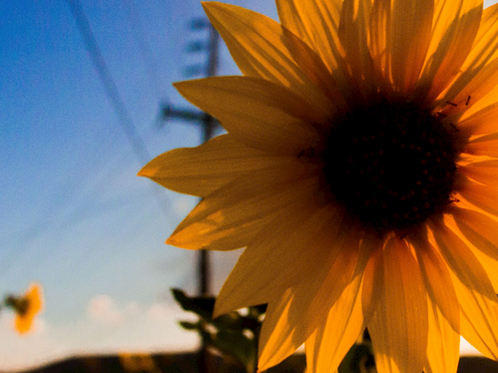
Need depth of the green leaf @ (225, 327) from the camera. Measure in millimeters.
About 144 millimeters.
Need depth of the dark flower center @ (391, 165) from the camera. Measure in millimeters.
About 149 millimeters.
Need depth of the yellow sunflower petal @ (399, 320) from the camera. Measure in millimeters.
About 132 millimeters.
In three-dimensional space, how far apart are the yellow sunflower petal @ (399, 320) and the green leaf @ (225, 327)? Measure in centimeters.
About 4.0 centimeters.
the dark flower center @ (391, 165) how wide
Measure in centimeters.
About 3.1 centimeters.
